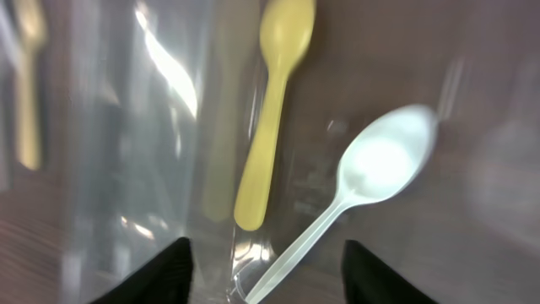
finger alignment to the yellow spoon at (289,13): 1.2 cm to the right; 7.8 cm up
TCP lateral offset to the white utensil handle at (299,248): 2.0 cm to the right
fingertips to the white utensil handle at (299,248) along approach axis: 6.3 cm
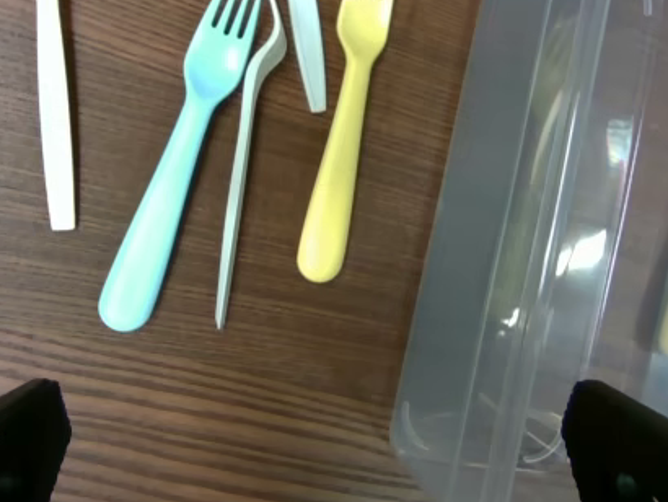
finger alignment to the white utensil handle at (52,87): 10.9 cm to the left; 2.6 cm up
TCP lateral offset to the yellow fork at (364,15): 2.1 cm to the right
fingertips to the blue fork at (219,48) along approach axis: 16.9 cm
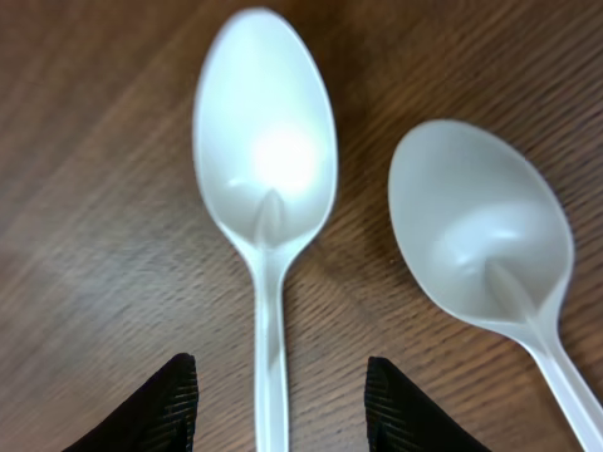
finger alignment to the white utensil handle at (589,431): 9.0 cm to the right; 3.3 cm down
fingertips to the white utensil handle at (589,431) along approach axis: 1.1 cm
